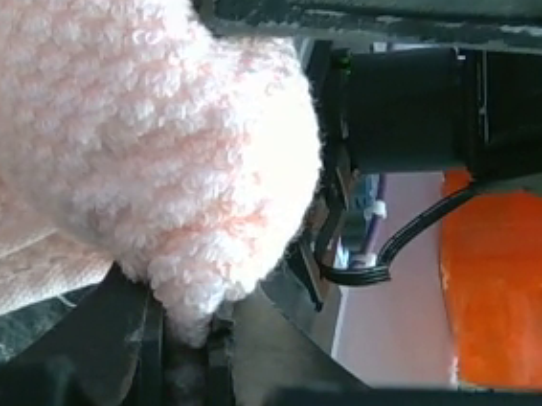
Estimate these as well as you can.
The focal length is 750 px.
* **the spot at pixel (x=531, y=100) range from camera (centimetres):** 32
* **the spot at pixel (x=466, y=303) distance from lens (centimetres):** 79
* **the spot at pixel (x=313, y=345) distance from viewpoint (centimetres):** 9
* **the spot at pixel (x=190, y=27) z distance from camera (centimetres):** 10
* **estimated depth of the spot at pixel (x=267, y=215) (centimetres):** 11
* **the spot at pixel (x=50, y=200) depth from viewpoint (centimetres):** 12
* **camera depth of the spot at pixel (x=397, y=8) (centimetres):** 11
